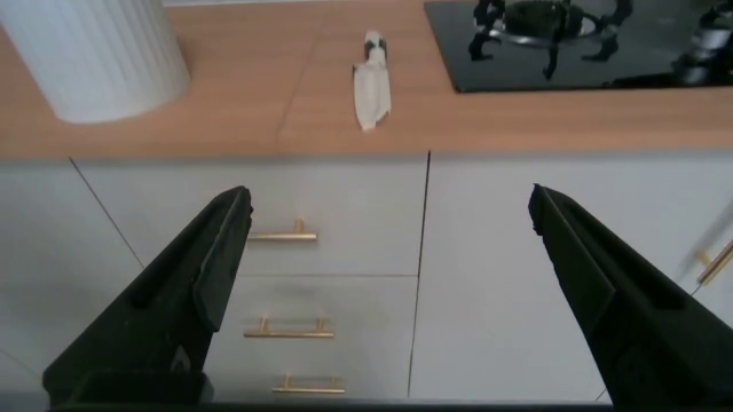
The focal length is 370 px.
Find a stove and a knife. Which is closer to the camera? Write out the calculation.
Stove: at (515, 71), depth ≈ 46.5 cm
Knife: at (371, 89), depth ≈ 41.8 cm
Depths: 41.8 < 46.5
Answer: knife
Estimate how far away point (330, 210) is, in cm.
45.2
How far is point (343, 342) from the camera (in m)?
0.696
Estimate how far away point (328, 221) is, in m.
0.467
